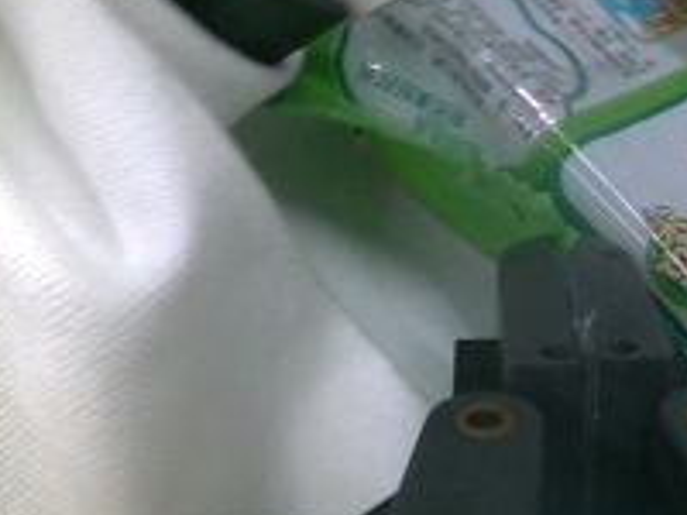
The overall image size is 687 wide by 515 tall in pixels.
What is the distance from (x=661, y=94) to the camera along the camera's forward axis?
0.124 metres

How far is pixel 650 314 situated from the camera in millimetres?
76

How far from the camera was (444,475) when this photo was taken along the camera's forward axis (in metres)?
0.060

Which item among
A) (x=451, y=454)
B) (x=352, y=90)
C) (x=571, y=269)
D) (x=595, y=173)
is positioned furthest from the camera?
(x=352, y=90)

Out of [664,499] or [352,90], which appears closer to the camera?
[664,499]

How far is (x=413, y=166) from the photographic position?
139 millimetres

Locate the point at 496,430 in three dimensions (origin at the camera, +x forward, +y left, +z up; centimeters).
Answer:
(6.5, -1.4, -1.5)

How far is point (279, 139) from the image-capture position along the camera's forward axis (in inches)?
6.28

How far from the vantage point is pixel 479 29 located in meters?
0.134

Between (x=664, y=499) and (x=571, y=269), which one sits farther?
(x=571, y=269)

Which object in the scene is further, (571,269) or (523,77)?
(523,77)

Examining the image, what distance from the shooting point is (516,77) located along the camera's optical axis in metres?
0.128

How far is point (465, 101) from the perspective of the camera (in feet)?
0.421

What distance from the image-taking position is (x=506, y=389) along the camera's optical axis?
0.075 m

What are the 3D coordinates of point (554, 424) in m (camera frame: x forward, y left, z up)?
(0.073, -0.021, -0.017)

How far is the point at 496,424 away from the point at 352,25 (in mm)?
95

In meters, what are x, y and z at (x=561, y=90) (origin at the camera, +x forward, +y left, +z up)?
(0.125, -0.038, 0.029)

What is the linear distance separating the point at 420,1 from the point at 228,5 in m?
0.042

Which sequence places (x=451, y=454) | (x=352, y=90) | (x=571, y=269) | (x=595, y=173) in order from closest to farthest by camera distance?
(x=451, y=454) < (x=571, y=269) < (x=595, y=173) < (x=352, y=90)

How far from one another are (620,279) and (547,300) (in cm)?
1.1

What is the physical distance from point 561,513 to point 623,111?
2.94 inches

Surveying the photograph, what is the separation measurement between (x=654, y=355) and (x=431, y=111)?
0.238 ft

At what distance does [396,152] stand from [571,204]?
0.037 metres
